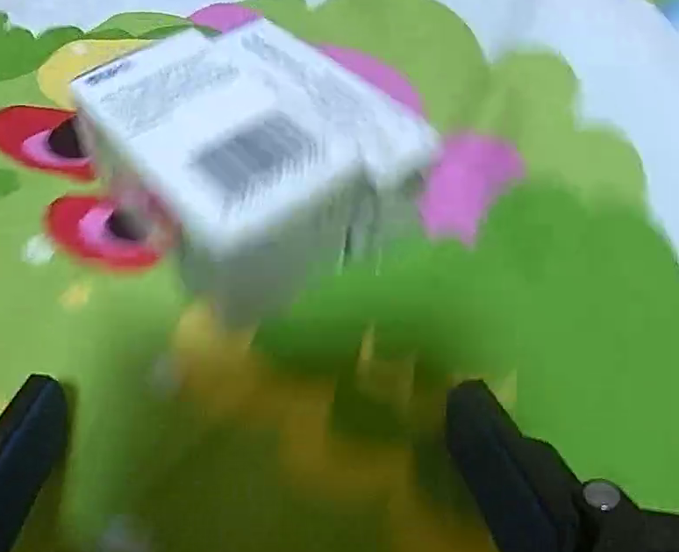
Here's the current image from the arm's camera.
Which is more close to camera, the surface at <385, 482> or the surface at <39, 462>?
the surface at <39, 462>
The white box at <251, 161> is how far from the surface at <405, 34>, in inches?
4 in
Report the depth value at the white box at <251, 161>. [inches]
4 in
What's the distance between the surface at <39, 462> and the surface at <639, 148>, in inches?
8 in
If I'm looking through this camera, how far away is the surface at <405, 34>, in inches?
7 in
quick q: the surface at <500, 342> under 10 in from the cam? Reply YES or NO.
YES
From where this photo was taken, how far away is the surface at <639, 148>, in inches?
6 in
